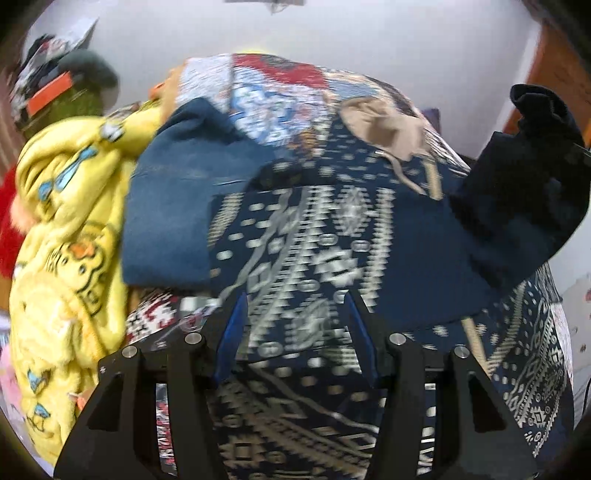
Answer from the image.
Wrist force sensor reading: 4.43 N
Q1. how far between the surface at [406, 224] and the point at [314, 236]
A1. about 9.4 centimeters

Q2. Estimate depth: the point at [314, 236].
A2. about 19.3 centimeters

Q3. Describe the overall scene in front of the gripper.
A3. A large pile of clothes and fabrics is heaped up in a room with a pale wall behind it. Dark blue patterned cloth covers much of the pile, with denim-like fabric and a fuzzy cartoon-print cloth to the left. Two black gripper fingers with blue inner pads reach in from the bottom, and a dark garment is raised at the right.

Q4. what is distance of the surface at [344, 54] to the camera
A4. about 94.2 centimeters

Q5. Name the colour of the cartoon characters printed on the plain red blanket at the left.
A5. The blanket with cartoon prints is yellow, not red.

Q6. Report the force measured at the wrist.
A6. The wrist force sensor reads 4.43 N.

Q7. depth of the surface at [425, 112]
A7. about 114.9 centimeters

